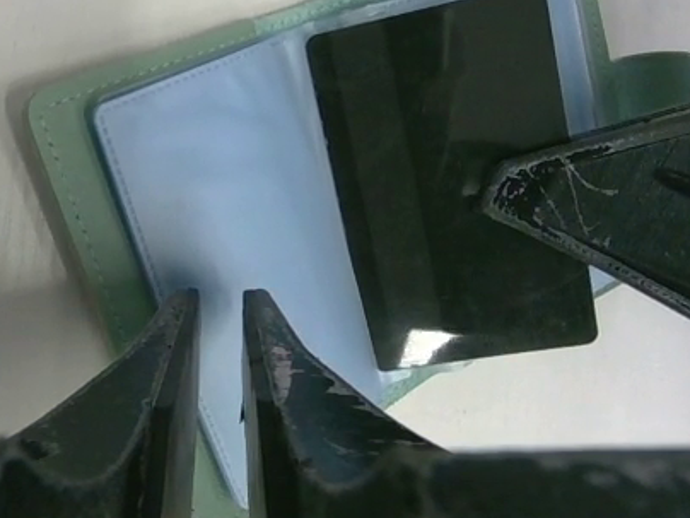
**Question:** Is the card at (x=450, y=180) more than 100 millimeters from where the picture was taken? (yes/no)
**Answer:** yes

